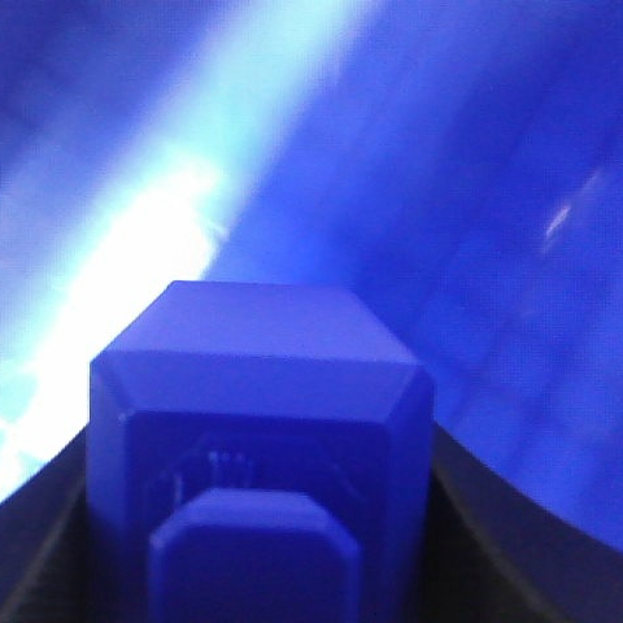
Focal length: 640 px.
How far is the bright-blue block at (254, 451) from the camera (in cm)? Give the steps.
True size ≈ 4.6 cm
Edge pixels: (88, 451), (429, 453)
Apparent size = √((429 - 88)² + (453 - 451)²) = 341 px
Distance from the camera = focal length × true size / apparent size = 640 × 4.6 / 341 = 8.6 cm
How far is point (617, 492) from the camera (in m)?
0.245
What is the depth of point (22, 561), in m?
0.070
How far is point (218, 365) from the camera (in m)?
0.088
